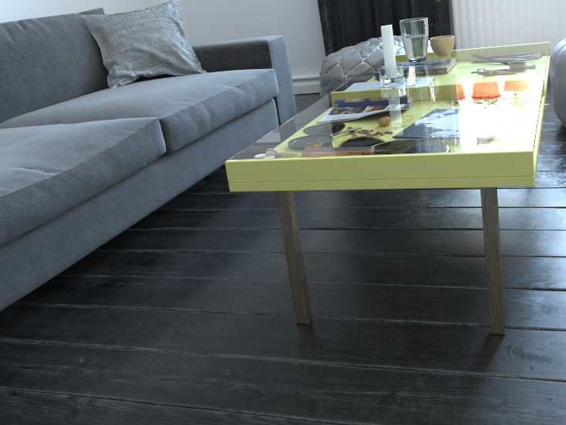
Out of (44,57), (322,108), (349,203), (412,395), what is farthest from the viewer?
(322,108)

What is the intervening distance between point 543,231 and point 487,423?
0.82 metres

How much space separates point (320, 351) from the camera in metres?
1.42

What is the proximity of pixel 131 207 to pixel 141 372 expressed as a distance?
75cm

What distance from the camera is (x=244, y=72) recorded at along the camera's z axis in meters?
2.89

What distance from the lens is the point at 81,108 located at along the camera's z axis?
2.50 m

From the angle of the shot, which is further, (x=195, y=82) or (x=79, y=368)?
(x=195, y=82)

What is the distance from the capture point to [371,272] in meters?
1.73

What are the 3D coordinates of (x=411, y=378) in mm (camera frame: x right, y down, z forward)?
(239, 308, 1283)

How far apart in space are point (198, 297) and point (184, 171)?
73 centimetres

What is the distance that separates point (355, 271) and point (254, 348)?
1.30ft

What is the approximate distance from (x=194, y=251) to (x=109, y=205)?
279 millimetres

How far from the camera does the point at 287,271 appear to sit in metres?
1.82

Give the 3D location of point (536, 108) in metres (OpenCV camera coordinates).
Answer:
(2.83, -1.15, 7.39)

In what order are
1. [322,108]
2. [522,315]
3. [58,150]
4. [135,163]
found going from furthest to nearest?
[322,108]
[135,163]
[58,150]
[522,315]

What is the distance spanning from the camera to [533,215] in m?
1.93

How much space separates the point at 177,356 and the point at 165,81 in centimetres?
160

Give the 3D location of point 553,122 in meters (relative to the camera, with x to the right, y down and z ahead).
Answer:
(1.15, -0.38, 2.82)

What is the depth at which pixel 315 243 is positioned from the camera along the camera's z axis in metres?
1.97

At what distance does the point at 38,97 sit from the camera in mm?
2717

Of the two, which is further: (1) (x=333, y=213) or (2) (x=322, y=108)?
(2) (x=322, y=108)

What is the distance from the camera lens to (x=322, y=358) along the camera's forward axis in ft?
4.58

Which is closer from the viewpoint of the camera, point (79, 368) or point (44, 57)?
point (79, 368)
